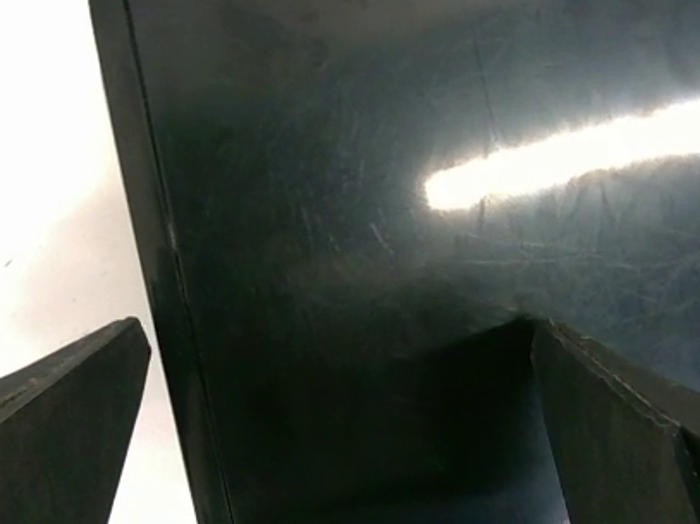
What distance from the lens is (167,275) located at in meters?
0.15

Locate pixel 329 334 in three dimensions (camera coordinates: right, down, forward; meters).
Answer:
(-0.005, 0.016, 0.150)

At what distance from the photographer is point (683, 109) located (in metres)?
0.15

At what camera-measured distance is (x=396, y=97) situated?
14.7 cm

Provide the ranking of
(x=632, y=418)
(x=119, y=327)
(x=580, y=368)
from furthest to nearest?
(x=119, y=327) → (x=580, y=368) → (x=632, y=418)

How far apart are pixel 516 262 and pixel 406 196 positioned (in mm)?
29

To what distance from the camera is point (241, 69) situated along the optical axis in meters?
0.14

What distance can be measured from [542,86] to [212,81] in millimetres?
72

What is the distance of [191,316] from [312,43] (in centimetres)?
6.5

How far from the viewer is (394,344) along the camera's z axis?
151mm

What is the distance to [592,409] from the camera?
113 millimetres

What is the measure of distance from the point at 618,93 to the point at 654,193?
2.4 centimetres

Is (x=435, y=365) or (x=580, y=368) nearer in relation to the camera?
(x=580, y=368)

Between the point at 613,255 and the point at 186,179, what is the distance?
9.6 centimetres

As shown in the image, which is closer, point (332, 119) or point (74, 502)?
point (74, 502)

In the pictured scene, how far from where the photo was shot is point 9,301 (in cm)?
33.0

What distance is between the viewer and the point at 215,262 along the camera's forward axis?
0.15 meters

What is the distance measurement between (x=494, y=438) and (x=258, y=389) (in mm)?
55

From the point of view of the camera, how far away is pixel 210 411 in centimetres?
15.1

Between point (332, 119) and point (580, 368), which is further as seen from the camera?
point (332, 119)

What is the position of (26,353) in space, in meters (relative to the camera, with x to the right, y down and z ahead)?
(-0.158, 0.044, 0.332)

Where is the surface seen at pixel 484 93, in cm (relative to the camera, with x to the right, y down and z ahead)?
(3.0, -3.7, 14.7)

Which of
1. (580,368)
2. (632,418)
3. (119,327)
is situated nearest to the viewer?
(632,418)
